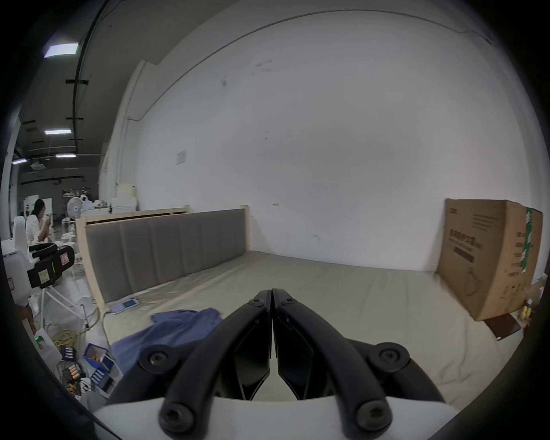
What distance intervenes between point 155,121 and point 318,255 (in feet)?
12.185

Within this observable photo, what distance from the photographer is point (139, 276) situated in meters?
0.574

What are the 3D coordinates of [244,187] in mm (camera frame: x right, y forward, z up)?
(-264, 1383, 288)

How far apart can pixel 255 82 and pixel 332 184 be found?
1.273 metres

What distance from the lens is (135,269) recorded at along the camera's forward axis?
1.821 feet

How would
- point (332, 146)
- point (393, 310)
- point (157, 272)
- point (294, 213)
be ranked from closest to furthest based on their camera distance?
point (393, 310)
point (157, 272)
point (332, 146)
point (294, 213)

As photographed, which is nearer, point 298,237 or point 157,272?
point 157,272

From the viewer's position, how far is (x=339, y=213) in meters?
1.048

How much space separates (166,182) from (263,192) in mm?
1759

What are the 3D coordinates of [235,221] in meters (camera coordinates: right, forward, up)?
(-0.307, 1.221, -0.004)

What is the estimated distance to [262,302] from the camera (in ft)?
0.283

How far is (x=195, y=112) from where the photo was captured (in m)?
1.643

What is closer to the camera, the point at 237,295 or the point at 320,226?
the point at 237,295

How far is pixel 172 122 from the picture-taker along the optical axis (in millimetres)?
1932

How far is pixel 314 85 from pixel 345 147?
60.8 centimetres

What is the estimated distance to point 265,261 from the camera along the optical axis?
1.125 metres

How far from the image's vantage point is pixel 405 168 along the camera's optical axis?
0.793 meters

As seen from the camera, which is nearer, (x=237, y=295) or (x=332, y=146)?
(x=237, y=295)

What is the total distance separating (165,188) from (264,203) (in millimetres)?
1783

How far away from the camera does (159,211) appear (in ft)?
4.503

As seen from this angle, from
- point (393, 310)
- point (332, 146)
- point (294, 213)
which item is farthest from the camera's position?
point (294, 213)

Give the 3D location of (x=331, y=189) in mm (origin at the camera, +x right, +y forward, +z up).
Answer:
(381, 1058, 212)

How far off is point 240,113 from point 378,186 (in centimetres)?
135.3
